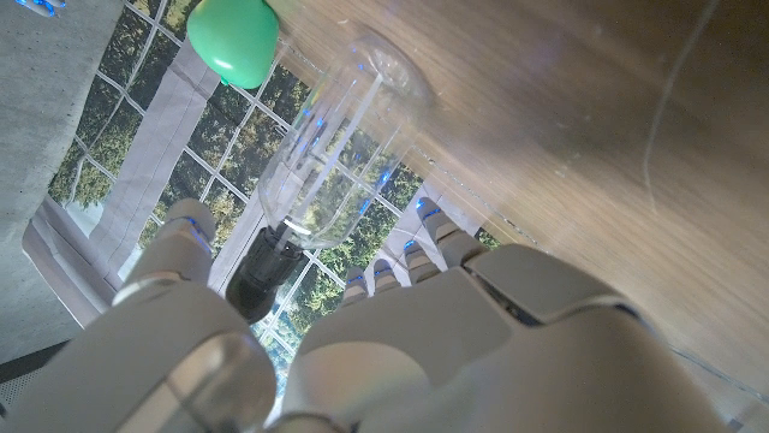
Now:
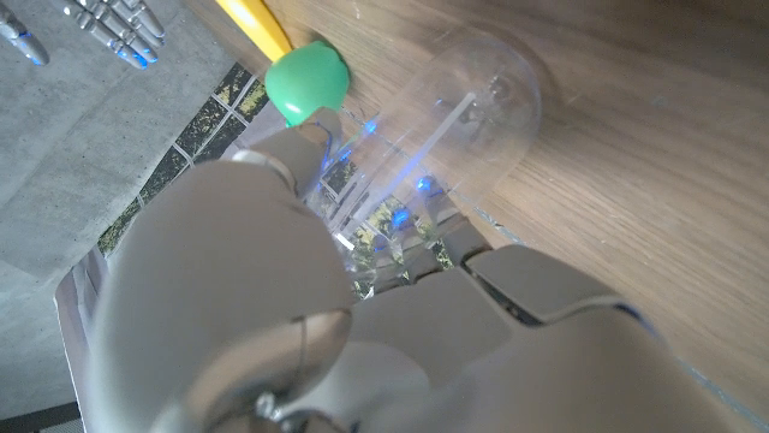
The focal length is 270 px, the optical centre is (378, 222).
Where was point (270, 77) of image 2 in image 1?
[193, 27]
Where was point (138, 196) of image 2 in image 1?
[76, 138]
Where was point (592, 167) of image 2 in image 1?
[466, 137]
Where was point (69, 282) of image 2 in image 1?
[33, 234]
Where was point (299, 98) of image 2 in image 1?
[228, 54]
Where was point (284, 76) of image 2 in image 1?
[208, 30]
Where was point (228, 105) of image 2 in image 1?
[151, 17]
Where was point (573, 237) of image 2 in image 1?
[475, 176]
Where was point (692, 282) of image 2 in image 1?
[536, 211]
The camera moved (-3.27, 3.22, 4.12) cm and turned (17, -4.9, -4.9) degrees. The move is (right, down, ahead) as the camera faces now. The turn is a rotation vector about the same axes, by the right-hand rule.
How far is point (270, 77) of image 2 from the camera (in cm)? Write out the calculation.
Same point in image 1: (193, 27)
Lens distortion: small, but non-square pixels can throw off triangulation
Estimated depth: about 23.7 cm
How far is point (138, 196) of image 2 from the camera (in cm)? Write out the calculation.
Same point in image 1: (76, 138)
Lens distortion: small
With the camera's turn undone = (76, 138) rotated by (-17, 4.9, 4.9) degrees = (141, 203)
Shift in y = 203 - 196 = 7 px, too small to triangulate
Estimated depth: about 89.4 cm
